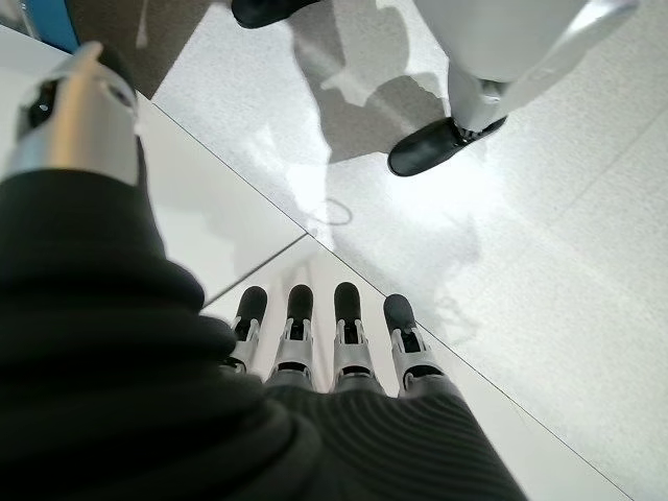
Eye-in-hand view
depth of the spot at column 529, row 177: 50.8cm
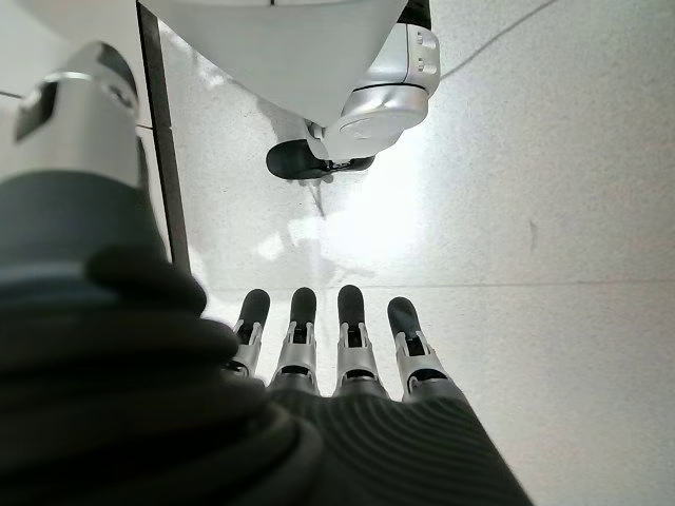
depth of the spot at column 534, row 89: 51.4cm
